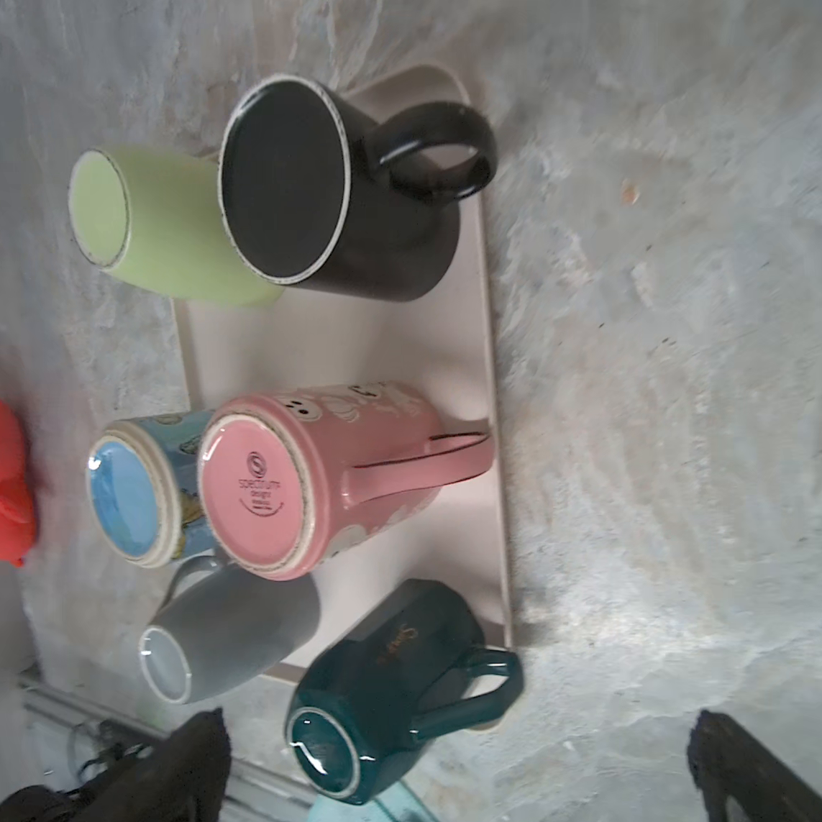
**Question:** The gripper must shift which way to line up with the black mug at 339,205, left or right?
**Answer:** Left for the black mug at 339,205.

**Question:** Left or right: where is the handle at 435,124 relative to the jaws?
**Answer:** Going by the photo, left.

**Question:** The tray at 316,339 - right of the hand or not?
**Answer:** No.

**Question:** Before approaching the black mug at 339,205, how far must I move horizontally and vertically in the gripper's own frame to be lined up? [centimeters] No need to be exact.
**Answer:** Move the gripper 6 cm to the left and 9 cm up.

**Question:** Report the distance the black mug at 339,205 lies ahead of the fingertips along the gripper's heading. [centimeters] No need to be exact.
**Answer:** About 17 cm along the axis.

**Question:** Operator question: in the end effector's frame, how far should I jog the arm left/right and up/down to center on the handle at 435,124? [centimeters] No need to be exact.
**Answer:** Aligning the claw with the handle at 435,124 in the gripper's frame takes 1 cm to the left and 11 cm up.

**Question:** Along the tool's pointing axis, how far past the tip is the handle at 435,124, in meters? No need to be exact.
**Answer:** About 0.18 m along the axis.

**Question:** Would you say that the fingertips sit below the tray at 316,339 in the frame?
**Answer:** Yes.

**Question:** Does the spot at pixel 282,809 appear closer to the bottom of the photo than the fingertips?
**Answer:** Yes.

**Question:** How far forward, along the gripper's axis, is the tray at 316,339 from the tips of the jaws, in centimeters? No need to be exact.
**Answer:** About 29 cm along the axis.

